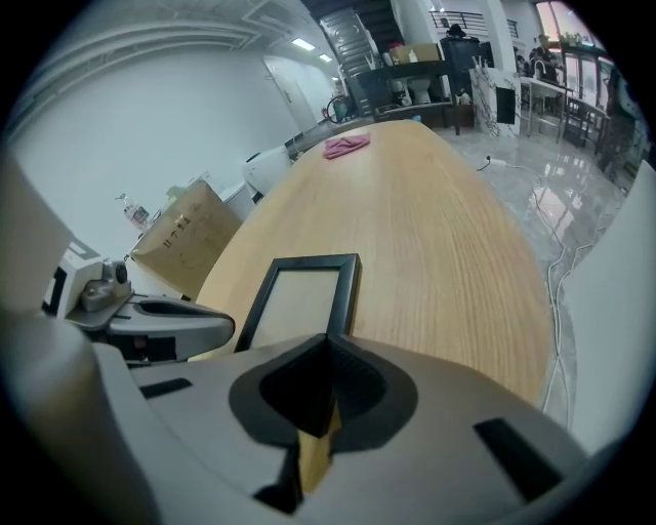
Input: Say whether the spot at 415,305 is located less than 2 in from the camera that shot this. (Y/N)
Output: N
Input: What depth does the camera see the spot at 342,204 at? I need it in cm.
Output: 23.2 cm
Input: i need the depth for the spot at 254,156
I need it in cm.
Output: 161.1 cm
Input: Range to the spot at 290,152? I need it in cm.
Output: 224.8 cm
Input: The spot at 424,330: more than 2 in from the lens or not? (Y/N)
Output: Y
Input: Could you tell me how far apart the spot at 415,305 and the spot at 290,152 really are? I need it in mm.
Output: 2909 mm
